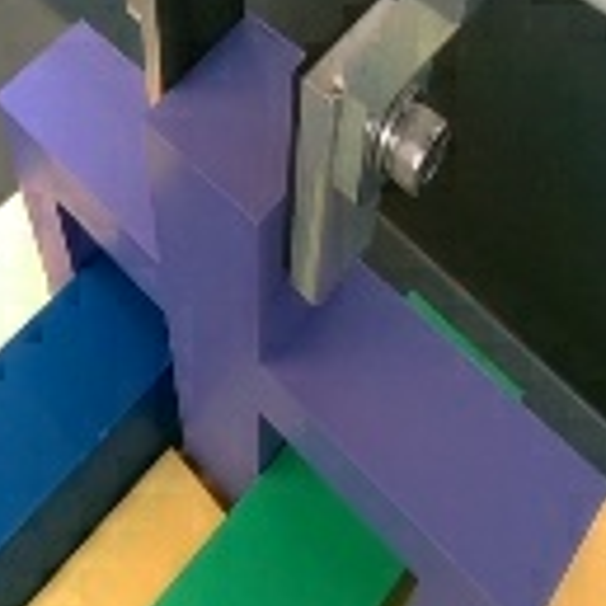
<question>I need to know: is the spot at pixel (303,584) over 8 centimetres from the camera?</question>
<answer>Yes</answer>
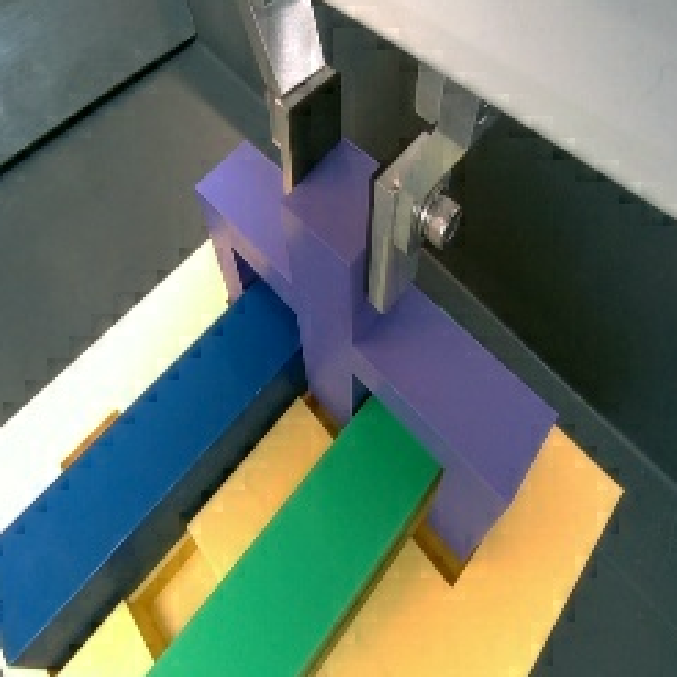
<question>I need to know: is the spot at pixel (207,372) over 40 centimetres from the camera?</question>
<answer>No</answer>
